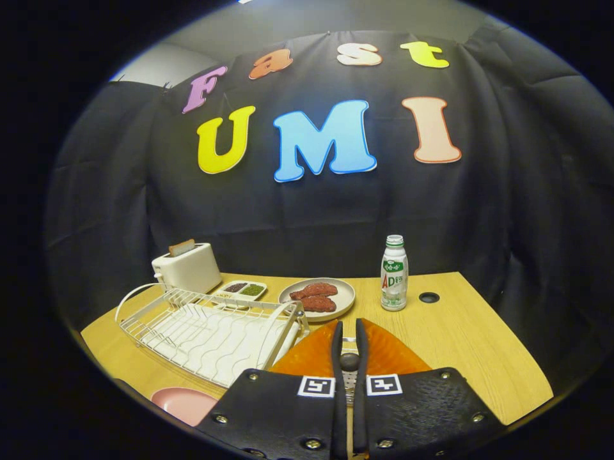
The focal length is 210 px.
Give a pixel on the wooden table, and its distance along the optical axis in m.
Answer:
(472, 345), 0.227 m

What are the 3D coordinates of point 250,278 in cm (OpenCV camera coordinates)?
(-21.6, 20.0, 74.4)

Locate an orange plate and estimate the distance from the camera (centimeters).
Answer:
(386, 352), 8.3 centimeters

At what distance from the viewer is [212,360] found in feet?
0.979

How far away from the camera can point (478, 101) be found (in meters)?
0.425

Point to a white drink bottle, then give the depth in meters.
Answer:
(394, 273), 0.398 meters

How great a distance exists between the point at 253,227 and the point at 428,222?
1.956 feet

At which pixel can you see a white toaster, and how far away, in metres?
(186, 268), 0.549 metres

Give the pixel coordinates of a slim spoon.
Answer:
[349, 361]

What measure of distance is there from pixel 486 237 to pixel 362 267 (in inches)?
18.23

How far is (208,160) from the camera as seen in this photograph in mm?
760

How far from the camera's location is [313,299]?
0.502 meters

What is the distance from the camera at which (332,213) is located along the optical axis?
0.659 meters

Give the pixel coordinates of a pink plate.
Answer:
(184,404)

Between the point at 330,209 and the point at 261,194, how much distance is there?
9.92 inches

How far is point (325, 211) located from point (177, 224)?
0.700 meters

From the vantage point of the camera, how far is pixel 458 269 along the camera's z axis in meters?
0.572

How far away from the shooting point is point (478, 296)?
14.73 inches

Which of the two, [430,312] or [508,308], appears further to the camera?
[508,308]

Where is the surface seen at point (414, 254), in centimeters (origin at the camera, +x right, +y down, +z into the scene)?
(34.0, 9.0, 60.4)

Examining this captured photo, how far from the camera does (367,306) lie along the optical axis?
0.470 m

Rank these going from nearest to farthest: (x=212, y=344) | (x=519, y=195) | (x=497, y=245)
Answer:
1. (x=212, y=344)
2. (x=519, y=195)
3. (x=497, y=245)

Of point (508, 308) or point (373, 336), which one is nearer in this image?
point (373, 336)
